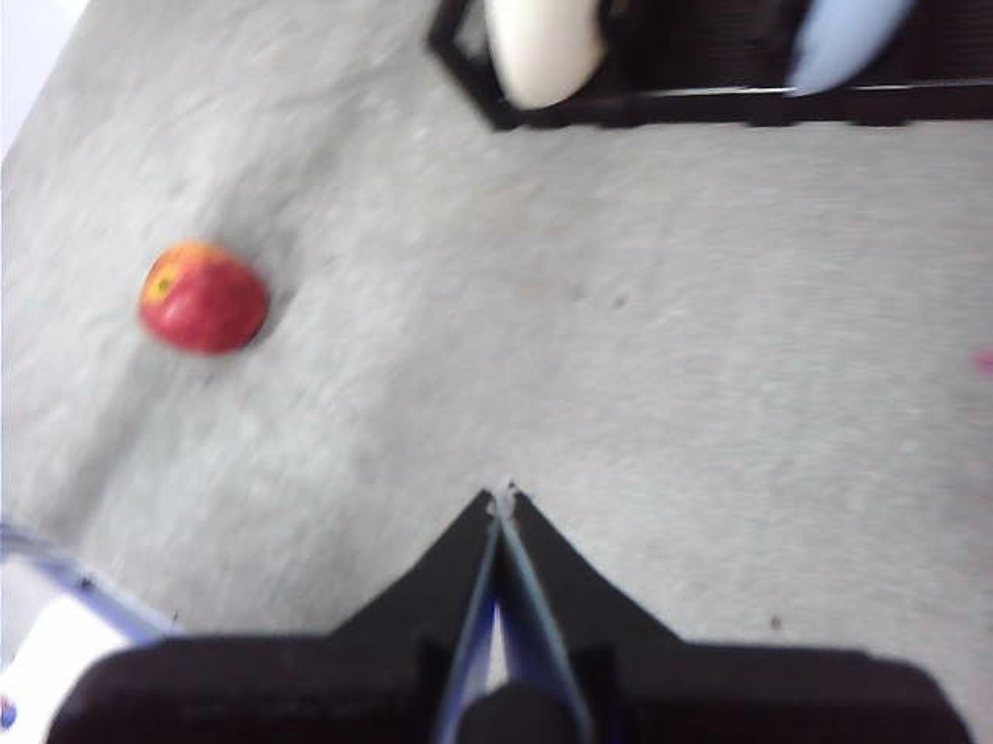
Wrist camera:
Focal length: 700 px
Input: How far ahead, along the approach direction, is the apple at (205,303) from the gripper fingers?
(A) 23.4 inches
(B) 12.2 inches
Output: B
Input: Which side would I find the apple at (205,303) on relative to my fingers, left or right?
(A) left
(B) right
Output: A
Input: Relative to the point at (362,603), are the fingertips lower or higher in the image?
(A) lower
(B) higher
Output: B
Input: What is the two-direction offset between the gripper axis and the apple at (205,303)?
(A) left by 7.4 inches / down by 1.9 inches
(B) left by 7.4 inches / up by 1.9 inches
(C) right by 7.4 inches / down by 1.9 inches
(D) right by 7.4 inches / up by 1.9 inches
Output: A
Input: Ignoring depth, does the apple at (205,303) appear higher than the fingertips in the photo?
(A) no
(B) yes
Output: B
